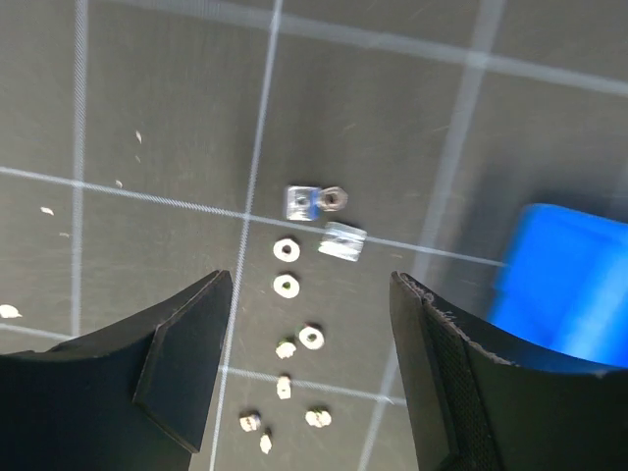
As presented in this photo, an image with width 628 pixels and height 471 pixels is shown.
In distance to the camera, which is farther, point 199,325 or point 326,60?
point 326,60

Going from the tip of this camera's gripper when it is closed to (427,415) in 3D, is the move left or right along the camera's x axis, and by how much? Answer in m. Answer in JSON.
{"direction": "right", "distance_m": 0.032}

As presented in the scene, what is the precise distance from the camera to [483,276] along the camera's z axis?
23.3 centimetres

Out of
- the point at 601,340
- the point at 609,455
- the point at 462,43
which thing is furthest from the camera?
the point at 462,43

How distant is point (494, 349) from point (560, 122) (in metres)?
0.186

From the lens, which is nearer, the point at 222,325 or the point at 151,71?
the point at 222,325

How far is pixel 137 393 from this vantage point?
72 mm

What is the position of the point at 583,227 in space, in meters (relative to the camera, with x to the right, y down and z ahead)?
(0.126, -0.004, 0.179)

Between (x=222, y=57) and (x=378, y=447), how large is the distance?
273mm

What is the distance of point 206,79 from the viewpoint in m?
0.210

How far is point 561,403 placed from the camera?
0.165 ft

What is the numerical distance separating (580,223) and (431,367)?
13.8 centimetres

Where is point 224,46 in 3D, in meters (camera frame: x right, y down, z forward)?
(-0.049, -0.101, 0.205)

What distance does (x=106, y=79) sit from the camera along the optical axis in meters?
0.212

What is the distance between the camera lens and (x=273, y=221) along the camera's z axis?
0.753 feet

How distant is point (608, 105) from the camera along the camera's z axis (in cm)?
20.5

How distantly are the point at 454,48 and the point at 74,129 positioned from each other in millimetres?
217

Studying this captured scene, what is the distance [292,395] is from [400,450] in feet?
0.290

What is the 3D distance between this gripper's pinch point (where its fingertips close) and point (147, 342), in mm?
78

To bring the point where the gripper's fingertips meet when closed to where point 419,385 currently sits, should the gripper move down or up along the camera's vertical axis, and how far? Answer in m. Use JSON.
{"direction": "down", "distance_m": 0.024}

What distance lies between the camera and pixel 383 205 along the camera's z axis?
0.224 metres

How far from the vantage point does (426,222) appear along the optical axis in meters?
0.226

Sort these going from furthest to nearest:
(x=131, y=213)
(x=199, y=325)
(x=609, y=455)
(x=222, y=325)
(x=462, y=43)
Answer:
(x=131, y=213)
(x=462, y=43)
(x=222, y=325)
(x=199, y=325)
(x=609, y=455)

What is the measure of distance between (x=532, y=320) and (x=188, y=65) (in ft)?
0.741

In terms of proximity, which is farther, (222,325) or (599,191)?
(599,191)

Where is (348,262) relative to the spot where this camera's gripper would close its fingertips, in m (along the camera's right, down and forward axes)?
(0.023, -0.001, 0.085)

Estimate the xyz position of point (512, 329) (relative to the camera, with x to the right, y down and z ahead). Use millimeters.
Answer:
(109, 52, 211)
